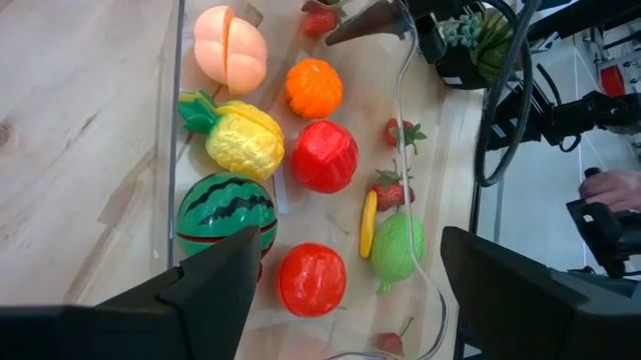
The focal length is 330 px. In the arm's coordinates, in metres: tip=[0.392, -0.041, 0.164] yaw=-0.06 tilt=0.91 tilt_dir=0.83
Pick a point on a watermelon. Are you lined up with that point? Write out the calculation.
Watermelon: pixel (227, 212)
Spot straight below the gripper: (200, 264)
Gap right in the image: about -0.007 m, after correcting for the viewing angle (in raw pixels, the point is right of the landing spot)
Gap up in the image: about 0.026 m
Image right, in the arm's axes = (cos(yaw), sin(yaw)) = (cos(-0.06), sin(-0.06)) = (0.998, -0.060)
Image up, in the arm's axes = (-sin(yaw), cos(yaw)) = (0.060, 0.998)
Move = gap right * image right + gap up * image up = -0.007 * (0.998, -0.060) + 0.026 * (0.060, 0.998) = (-0.005, 0.026) m
New position = tip + move = (0.392, -0.041) + (-0.005, 0.026) = (0.387, -0.015) m
Distance to move = sqrt((-0.005)^2 + 0.026^2) = 0.026 m
Lined up (within 0.02 m)? 0.026 >= 0.02, so no
